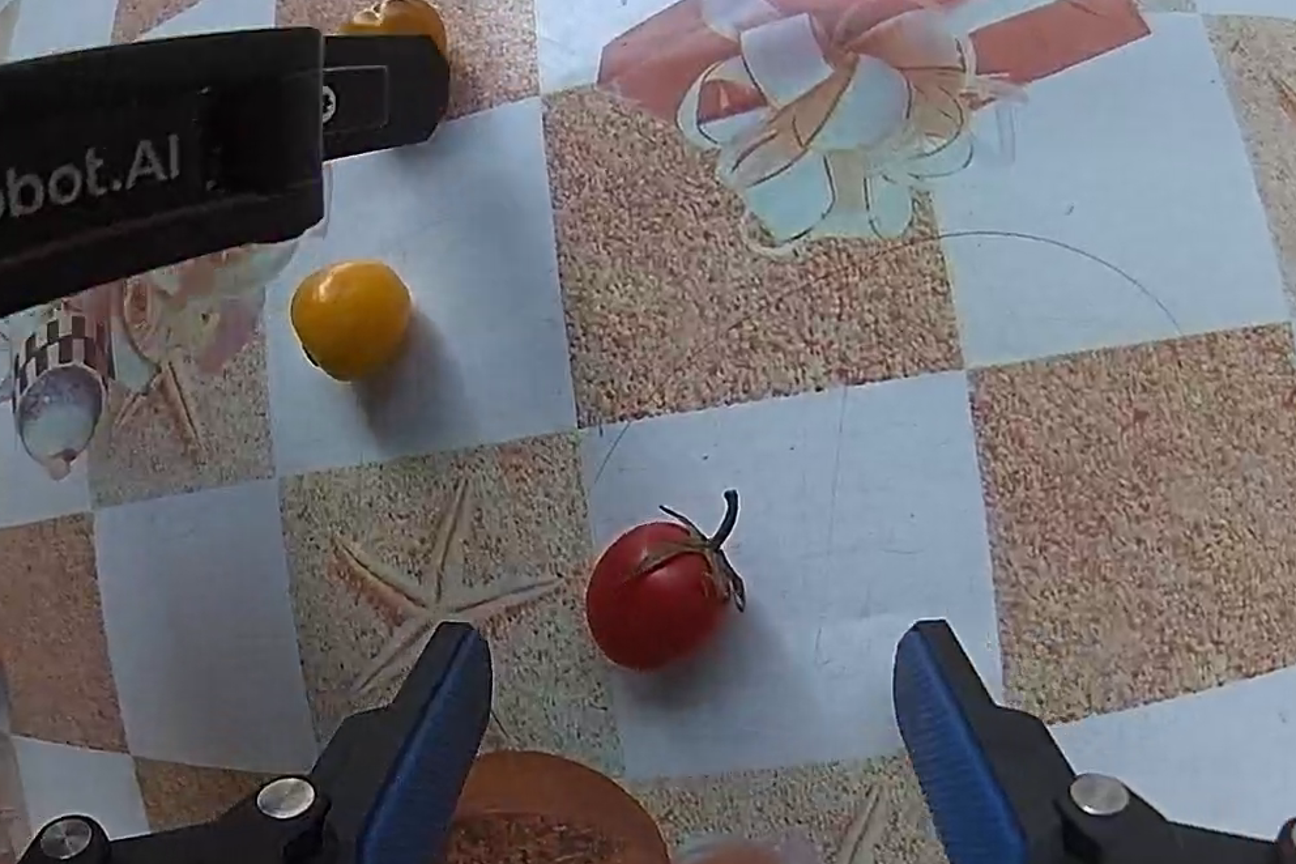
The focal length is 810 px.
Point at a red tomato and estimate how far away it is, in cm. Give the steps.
Location: (661, 590)
Edges: (586, 603), (734, 571)
Span in the image = sqrt((734 - 586)^2 + (603 - 571)^2) = 151 px
Actual span ≈ 2.4 cm
Depth = focal length * actual span / span in the image = 810 * 2.4 / 151 = 12.9 cm
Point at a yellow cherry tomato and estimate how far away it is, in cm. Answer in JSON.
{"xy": [350, 318], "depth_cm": 12.8}
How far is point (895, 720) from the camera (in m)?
0.127
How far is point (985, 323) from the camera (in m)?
0.128
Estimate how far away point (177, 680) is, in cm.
15.3
